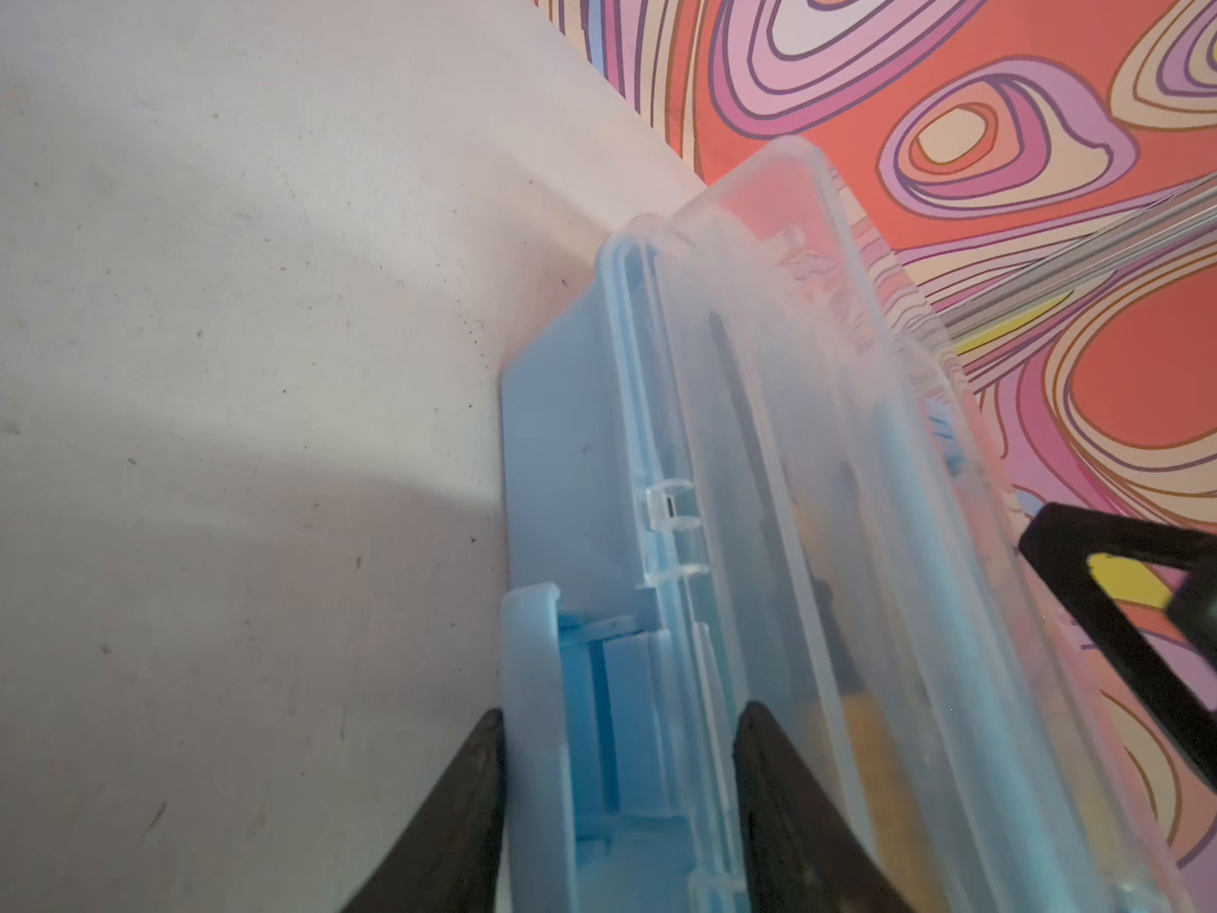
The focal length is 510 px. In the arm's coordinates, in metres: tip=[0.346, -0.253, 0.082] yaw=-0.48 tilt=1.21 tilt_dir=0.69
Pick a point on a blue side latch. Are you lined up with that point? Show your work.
Blue side latch: at (527, 712)
Spot straight below the gripper: (423, 763)
Error right in the image ~ -0.018 m, after correcting for the viewing angle (in raw pixels, the point is right of the landing spot)
Error up in the image ~ 0.003 m
Image right, in the arm's axes = (cos(yaw), sin(yaw)) = (cos(-0.48), sin(-0.48)) = (0.887, -0.462)
Image up, in the arm's axes = (-sin(yaw), cos(yaw)) = (0.462, 0.887)
Move = error right * image right + error up * image up = -0.018 * (0.887, -0.462) + 0.003 * (0.462, 0.887) = (-0.015, 0.011) m
Goal = tip + move = (0.346, -0.253) + (-0.015, 0.011) = (0.331, -0.242) m
Length of the move = sqrt((-0.015)**2 + 0.011**2) = 0.019 m
Lined up (within 0.02 m)? 0.019 < 0.02, so yes
